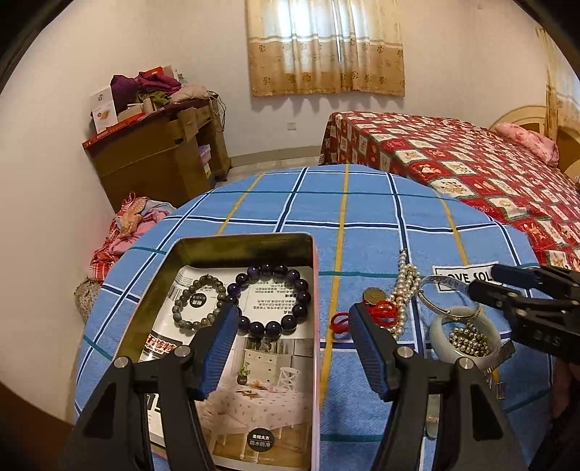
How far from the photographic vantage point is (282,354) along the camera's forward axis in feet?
0.531

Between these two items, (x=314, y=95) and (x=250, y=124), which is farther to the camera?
(x=250, y=124)

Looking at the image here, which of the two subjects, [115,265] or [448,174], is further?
[448,174]

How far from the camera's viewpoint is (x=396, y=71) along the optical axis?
1465 millimetres

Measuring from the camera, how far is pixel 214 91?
1598 millimetres

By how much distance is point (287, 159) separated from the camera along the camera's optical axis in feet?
7.055

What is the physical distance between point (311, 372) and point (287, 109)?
2.199 meters

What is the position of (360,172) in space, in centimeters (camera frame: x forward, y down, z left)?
(37.7, -14.1, -12.3)

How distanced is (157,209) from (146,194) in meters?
0.157

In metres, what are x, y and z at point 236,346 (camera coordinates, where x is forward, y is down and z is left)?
(0.168, 0.080, 0.047)

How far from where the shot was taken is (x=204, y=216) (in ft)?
1.037

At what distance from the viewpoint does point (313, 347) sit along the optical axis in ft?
0.535

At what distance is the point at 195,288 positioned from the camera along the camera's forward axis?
212mm

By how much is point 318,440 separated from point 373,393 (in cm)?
6.7

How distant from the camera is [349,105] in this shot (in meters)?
1.817

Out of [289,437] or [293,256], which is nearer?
[289,437]

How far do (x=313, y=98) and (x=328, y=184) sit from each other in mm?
1938
